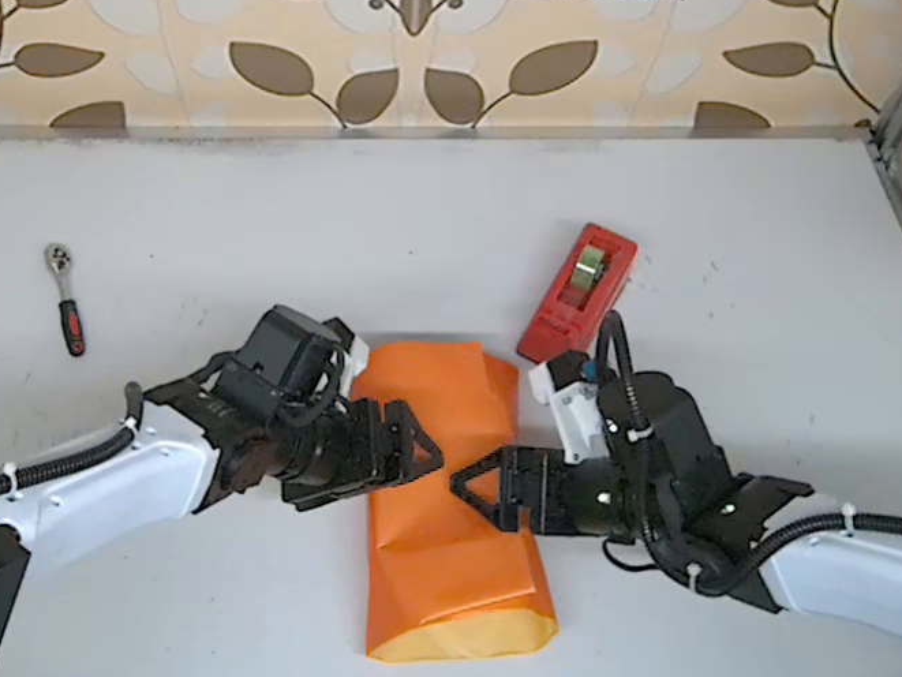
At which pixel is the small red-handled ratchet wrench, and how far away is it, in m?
(57, 257), 1.097 m
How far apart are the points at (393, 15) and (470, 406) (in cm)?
46.4
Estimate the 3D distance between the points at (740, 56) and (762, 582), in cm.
71.6
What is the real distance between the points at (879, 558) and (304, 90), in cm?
82.7
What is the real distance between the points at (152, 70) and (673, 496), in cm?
77.5
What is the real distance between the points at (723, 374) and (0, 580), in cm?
77.1
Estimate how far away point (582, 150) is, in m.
1.209
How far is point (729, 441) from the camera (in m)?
0.975
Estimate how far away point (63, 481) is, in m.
0.532
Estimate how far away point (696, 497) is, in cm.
69.2
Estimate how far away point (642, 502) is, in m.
0.696
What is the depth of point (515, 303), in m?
1.057
